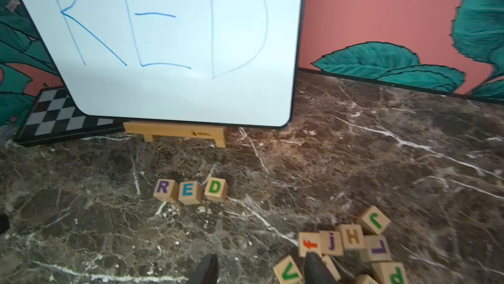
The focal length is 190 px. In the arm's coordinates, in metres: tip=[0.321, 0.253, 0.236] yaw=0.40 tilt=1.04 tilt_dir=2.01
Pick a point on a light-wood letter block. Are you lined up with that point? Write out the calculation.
Light-wood letter block: pixel (286, 270)
Going straight down, the gripper lands at: (266, 277)
Gap right in the picture ≈ 0.028 m
Gap up in the picture ≈ 0.008 m
Picture right, in the arm's axes = (cos(yaw), sin(yaw)) = (cos(0.40), sin(0.40)) = (0.921, 0.389)
Picture up, in the arm's axes = (-sin(yaw), cos(yaw)) = (-0.389, 0.921)
Move = gap right × picture right + gap up × picture up = 0.028 × (0.921, 0.389) + 0.008 × (-0.389, 0.921) = (0.023, 0.018) m
Target = tip + move = (0.321, 0.253) + (0.023, 0.018) = (0.344, 0.271) m
Distance to move = √(0.023² + 0.018²) = 0.029 m
Lined up (within 0.02 m)? 0.029 ≥ 0.02, so no
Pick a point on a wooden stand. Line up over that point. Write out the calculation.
Wooden stand: pixel (151, 129)
Going straight down, the gripper lands at: (266, 277)
Gap right in the picture ≈ -0.210 m
Gap up in the picture ≈ 0.212 m
Picture right, in the arm's axes = (cos(yaw), sin(yaw)) = (cos(0.40), sin(0.40)) = (0.921, 0.389)
Picture up, in the arm's axes = (-sin(yaw), cos(yaw)) = (-0.389, 0.921)
Move = gap right × picture right + gap up × picture up = -0.210 × (0.921, 0.389) + 0.212 × (-0.389, 0.921) = (-0.276, 0.114) m
Target = tip + move = (0.321, 0.253) + (-0.276, 0.114) = (0.045, 0.367) m
Distance to move = √((-0.276)² + 0.114²) = 0.299 m
Lined up before moving (within 0.02 m)? 0.299 ≥ 0.02, so no
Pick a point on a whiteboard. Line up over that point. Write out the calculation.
Whiteboard: pixel (164, 47)
Going straight down, the gripper lands at: (266, 277)
Gap right in the picture ≈ -0.152 m
Gap up in the picture ≈ 0.276 m
Picture right, in the arm's axes = (cos(yaw), sin(yaw)) = (cos(0.40), sin(0.40)) = (0.921, 0.389)
Picture up, in the arm's axes = (-sin(yaw), cos(yaw)) = (-0.389, 0.921)
Move = gap right × picture right + gap up × picture up = -0.152 × (0.921, 0.389) + 0.276 × (-0.389, 0.921) = (-0.247, 0.195) m
Target = tip + move = (0.321, 0.253) + (-0.247, 0.195) = (0.074, 0.448) m
Distance to move = √((-0.247)² + 0.195²) = 0.315 m
Lined up before moving (within 0.02 m)? 0.315 ≥ 0.02, so no
